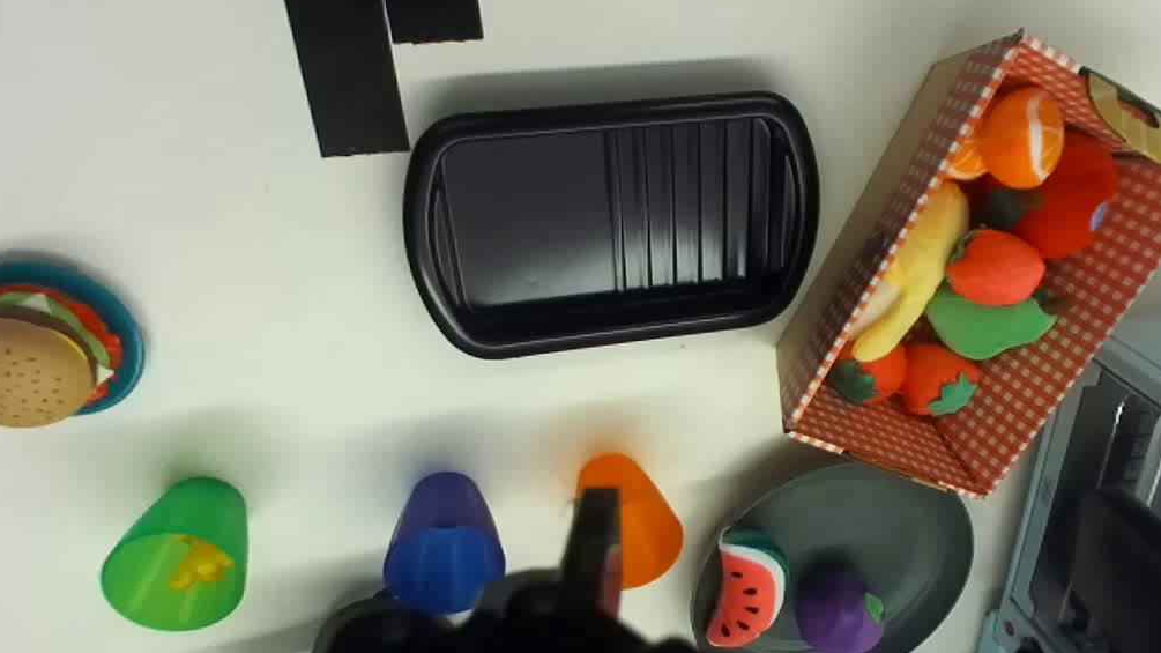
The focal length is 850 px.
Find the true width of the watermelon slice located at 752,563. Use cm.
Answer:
5.1 centimetres
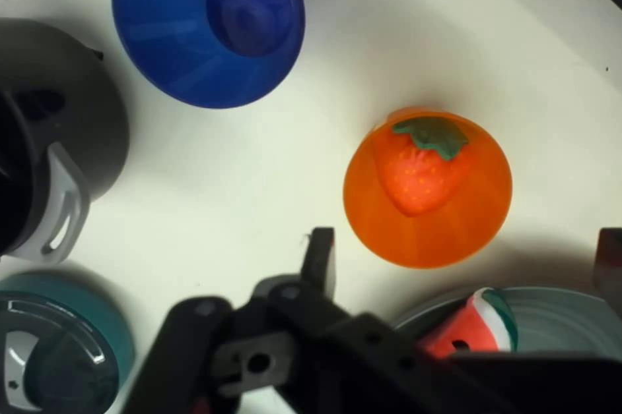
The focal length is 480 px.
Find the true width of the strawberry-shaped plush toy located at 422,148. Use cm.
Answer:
5.4 centimetres
